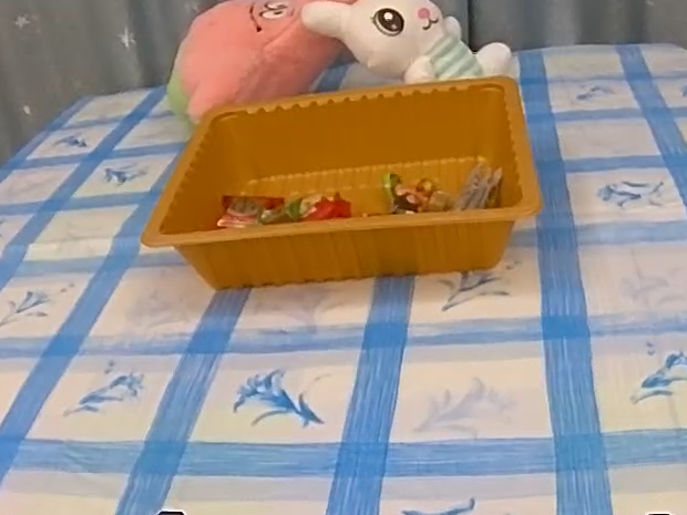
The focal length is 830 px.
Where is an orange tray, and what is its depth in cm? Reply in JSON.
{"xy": [334, 138], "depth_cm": 69.0}
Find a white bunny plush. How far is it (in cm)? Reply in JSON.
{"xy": [395, 29], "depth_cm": 71.7}
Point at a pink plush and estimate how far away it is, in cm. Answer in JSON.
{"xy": [247, 49], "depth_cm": 75.5}
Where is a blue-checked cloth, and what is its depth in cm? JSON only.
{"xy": [413, 473], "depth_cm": 42.8}
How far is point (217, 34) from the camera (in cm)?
76.6
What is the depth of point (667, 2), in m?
0.951
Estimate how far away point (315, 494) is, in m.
0.422
